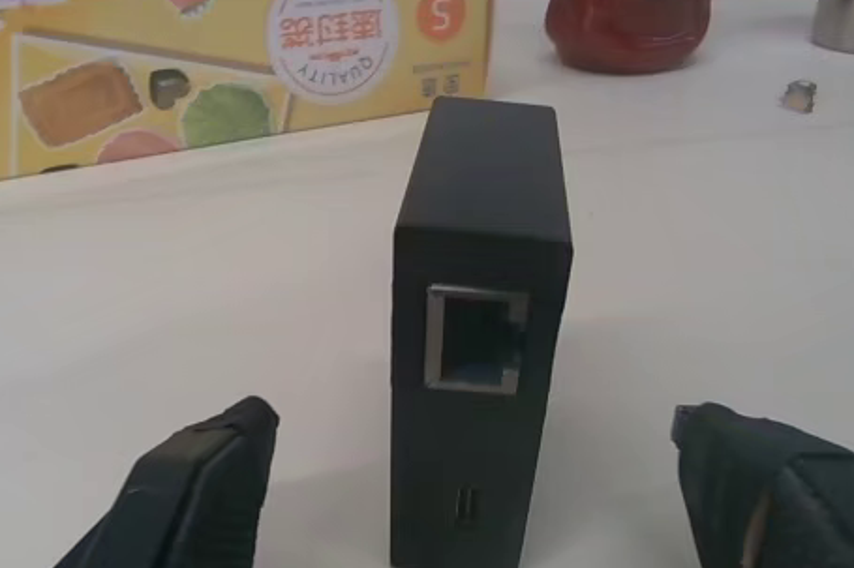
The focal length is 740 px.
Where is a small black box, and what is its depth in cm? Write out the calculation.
Location: (481, 267)
Edges: (393, 330), (554, 345)
Apparent size = √((554 - 393)² + (345 - 330)²) = 162 px
True size ≈ 1.8 cm
Depth = focal length · true size / apparent size = 740 · 1.8 / 162 = 8.2 cm
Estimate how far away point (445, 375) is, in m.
0.088
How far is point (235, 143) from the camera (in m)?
0.260
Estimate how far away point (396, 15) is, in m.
0.258
